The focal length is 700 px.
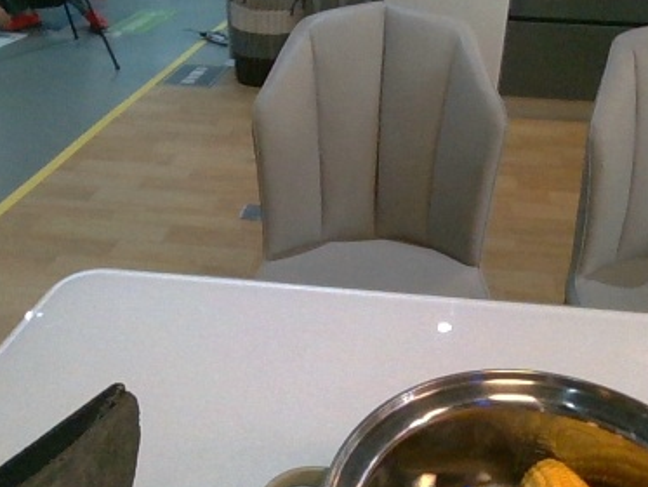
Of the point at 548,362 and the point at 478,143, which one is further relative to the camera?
the point at 478,143

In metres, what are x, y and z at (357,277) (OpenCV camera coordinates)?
(0.065, 0.066, 1.348)

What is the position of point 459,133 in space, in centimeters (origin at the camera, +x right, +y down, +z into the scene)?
(25.7, -20.8, 130.9)

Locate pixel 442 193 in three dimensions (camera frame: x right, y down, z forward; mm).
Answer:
(237, -98, 1381)

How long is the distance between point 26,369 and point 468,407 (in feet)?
1.48

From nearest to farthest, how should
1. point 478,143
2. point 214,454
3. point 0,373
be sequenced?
point 214,454, point 0,373, point 478,143

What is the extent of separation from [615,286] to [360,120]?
0.60 m

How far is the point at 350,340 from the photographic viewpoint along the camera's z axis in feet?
2.35

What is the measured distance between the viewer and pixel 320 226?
147.3 centimetres

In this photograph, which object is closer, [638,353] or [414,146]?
[638,353]

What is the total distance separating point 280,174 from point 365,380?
0.75m

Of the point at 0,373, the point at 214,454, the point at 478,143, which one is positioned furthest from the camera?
the point at 478,143

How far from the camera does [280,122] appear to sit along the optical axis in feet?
4.33

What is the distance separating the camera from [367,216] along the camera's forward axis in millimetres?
1479

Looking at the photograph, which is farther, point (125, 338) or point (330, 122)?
point (330, 122)

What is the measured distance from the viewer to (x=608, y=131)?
1211 mm

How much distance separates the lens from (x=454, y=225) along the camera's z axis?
137.8 cm

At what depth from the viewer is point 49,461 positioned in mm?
81

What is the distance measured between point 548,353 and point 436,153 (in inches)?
28.82

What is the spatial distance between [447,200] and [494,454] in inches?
38.23

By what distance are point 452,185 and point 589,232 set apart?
0.28 metres

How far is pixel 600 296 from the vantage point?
130.0 centimetres

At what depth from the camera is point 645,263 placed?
1393 millimetres
